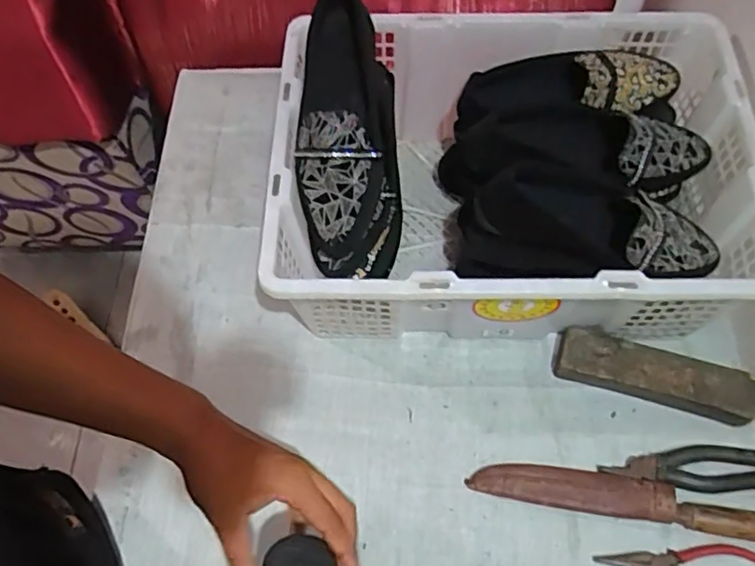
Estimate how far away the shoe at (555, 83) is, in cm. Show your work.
Opposite edges: (462, 87), (680, 79)
Physical size across the view ≈ 24.0 cm
Size in pixels = √((680 − 462)² + (87 − 79)²) = 218 px
Focal length ≈ 610 px
Depth = focal length × physical size ÷ size in pixels = 610 × 24.0 ÷ 218 = 67.2 cm
